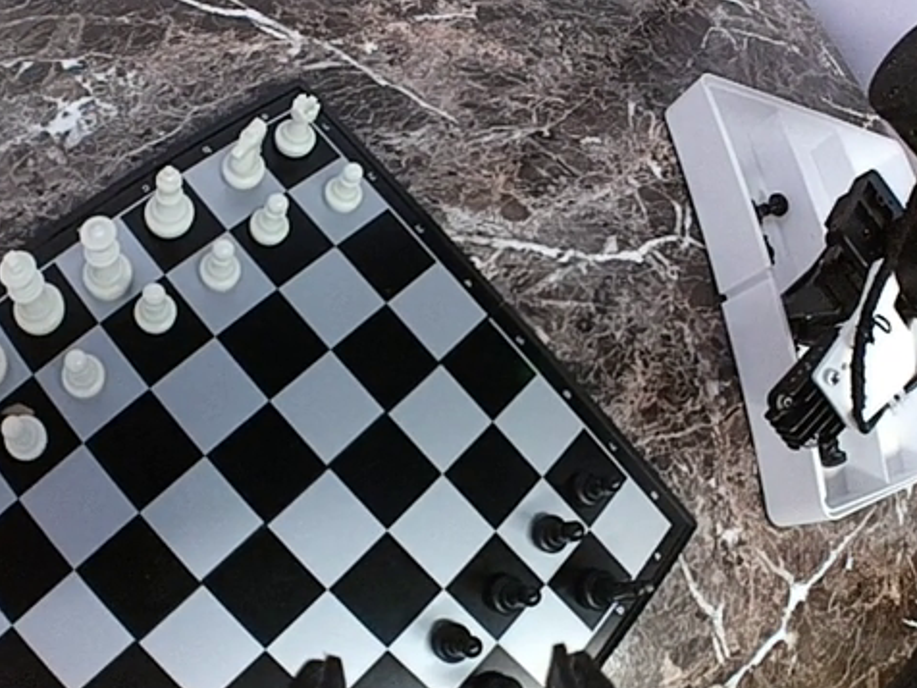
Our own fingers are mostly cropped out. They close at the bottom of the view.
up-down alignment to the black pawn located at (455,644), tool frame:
Down 11 centimetres
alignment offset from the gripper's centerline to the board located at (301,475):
Left 5 centimetres; down 5 centimetres
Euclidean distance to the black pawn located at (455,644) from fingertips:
15 centimetres
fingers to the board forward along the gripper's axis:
13 centimetres
